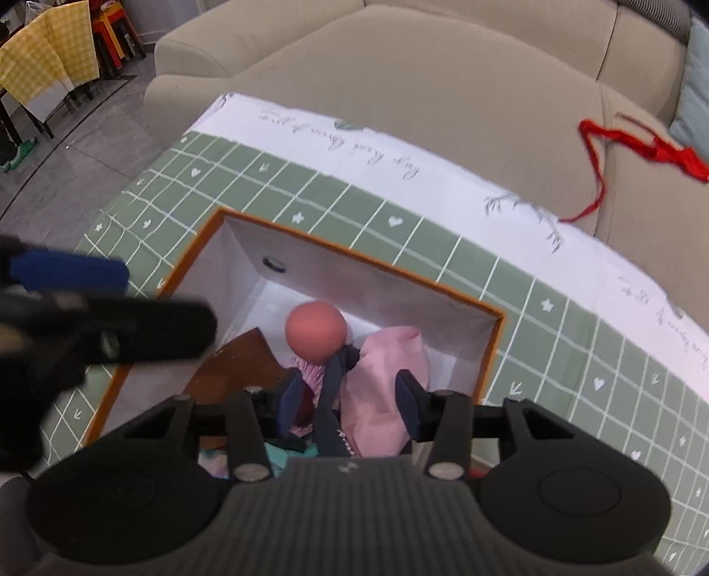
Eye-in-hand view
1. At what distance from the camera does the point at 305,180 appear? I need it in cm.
Roughly 39.4 cm
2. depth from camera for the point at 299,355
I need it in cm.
Roughly 27.3 cm
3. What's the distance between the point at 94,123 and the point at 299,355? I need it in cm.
Roughly 211.4 cm
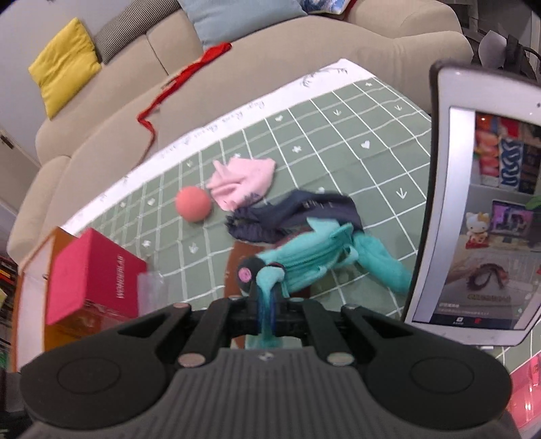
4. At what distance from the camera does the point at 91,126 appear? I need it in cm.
Roughly 102.0 cm
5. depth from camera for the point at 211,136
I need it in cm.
Roughly 49.5 cm
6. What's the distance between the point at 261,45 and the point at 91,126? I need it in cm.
Roughly 97.5 cm
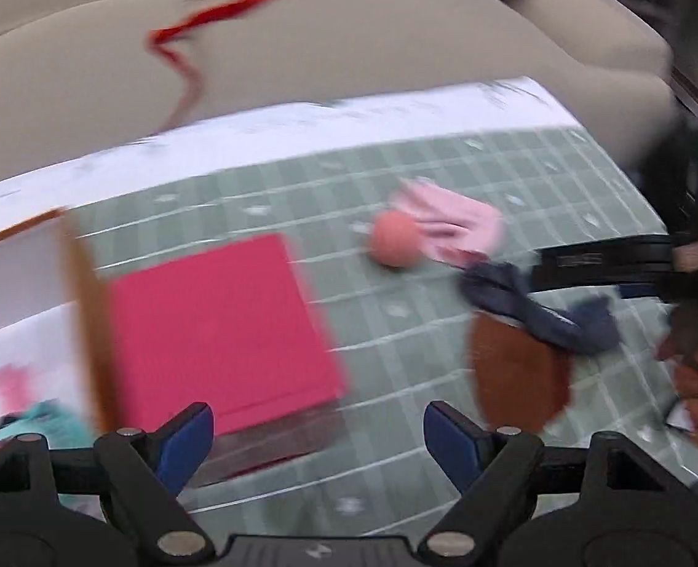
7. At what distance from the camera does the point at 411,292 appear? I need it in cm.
Roughly 42.9 cm
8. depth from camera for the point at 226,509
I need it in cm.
Roughly 30.8 cm
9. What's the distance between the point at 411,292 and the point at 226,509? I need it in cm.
Roughly 25.2 cm
